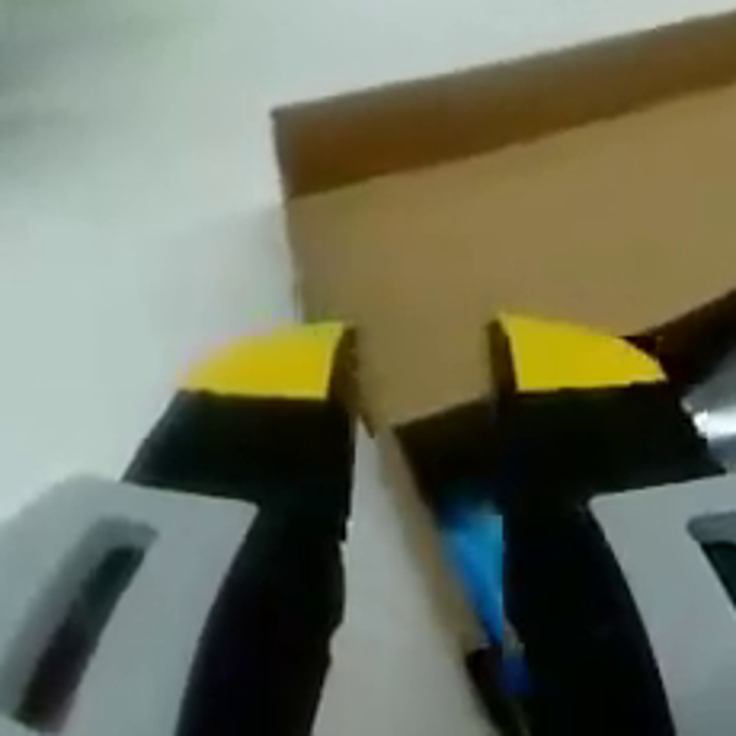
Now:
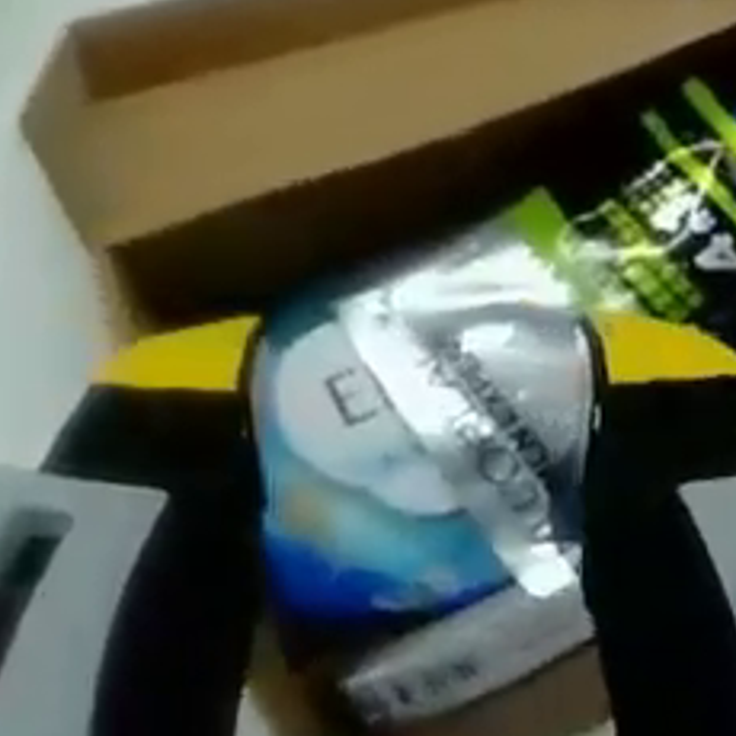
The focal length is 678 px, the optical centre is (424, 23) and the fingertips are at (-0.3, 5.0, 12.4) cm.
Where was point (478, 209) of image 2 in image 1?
[729, 341]
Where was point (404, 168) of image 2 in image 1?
[698, 313]
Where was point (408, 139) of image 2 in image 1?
[700, 297]
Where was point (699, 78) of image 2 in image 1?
out of view
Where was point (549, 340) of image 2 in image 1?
out of view
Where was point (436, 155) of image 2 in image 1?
[723, 310]
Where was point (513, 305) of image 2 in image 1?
out of view
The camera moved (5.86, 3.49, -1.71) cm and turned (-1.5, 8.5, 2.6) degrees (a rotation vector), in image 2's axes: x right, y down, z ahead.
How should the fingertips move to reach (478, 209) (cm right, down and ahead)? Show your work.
Match in image 1: (729, 341)
Lens distortion: too large to triangulate
Depth by eye ≈ 22.4 cm
Right of the camera ≈ 1.8 cm
Down from the camera ≈ 6.3 cm
From the fingertips = (right, down, depth) - fingertips = (1.8, 6.3, 22.4) - (-0.3, 5.0, 12.4) = (2.1, 1.3, 10.0) cm
Would the fingertips close on that exact spot? no
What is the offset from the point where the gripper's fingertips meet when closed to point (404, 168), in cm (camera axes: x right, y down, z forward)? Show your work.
Match in image 1: (698, 313)
Lens distortion: too large to triangulate
Depth by eye ≈ 19.8 cm
Right of the camera = (x - centre x) · depth / focal length = (404 - 424) · 19.8 / 678 = -0.6 cm
Down from the camera = (y - centre y) · depth / focal length = (168 - 23) · 19.8 / 678 = 4.2 cm
From the fingertips = (right, down, depth) - fingertips = (-0.6, 4.2, 19.8) - (-0.3, 5.0, 12.4) = (-0.3, -0.8, 7.4) cm
Would the fingertips close on that exact spot? no
